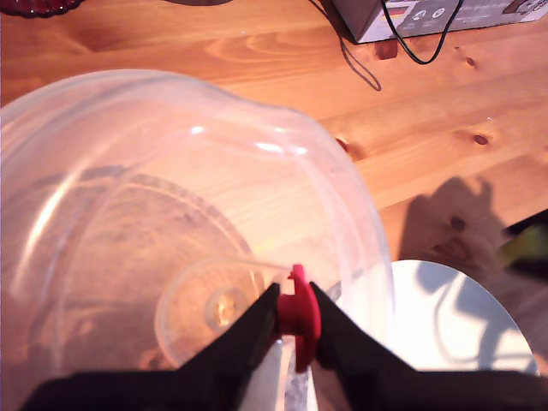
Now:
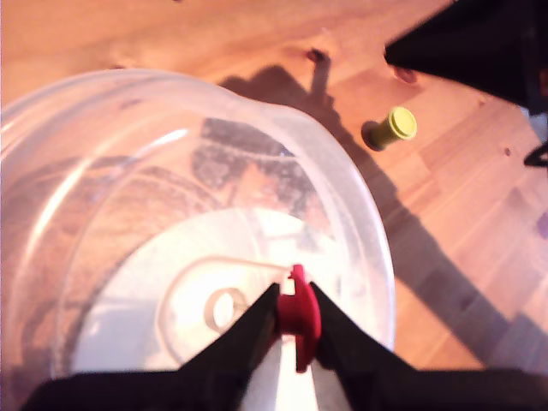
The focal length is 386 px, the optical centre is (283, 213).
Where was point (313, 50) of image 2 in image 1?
[479, 134]
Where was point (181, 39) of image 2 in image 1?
[379, 120]
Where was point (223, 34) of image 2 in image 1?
[409, 118]
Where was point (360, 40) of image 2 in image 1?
[518, 129]
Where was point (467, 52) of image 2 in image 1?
out of view
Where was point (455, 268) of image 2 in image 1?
out of view
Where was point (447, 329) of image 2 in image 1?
out of view
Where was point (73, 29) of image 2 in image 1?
[309, 109]
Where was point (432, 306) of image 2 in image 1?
out of view
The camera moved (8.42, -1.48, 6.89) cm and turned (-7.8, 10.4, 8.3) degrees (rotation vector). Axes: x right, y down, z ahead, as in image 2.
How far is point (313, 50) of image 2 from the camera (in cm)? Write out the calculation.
In image 1: (479, 134)
Lens distortion: small
With the camera's turn undone = (479, 134) rotated by (7.8, -10.4, -8.3) degrees = (387, 63)
Disparity in x = 387 - 313 = 74 px
Pixels from centre = 387 - 283 = 104 px
Depth = (focal length × move right - pixels from centre × move ahead) / disparity = (386 × 8.42 - 104 × 6.89) / 74 = (3250.12 - 716.56) / 74 = 2533.56 / 74 = 34.2 cm
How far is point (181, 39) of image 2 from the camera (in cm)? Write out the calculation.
In image 1: (379, 120)
Lens distortion: small
With the camera's turn undone = (379, 120) rotated by (7.8, -10.4, -8.3) degrees = (291, 57)
Disparity in x = 291 - 181 = 110 px
Pixels from centre = 291 - 283 = 8 px
Depth = (focal length × move right - pixels from centre × move ahead) / disparity = (386 × 8.42 - 8 × 6.89) / 110 = (3250.12 - 55.12) / 110 = 3195 / 110 = 29.0 cm
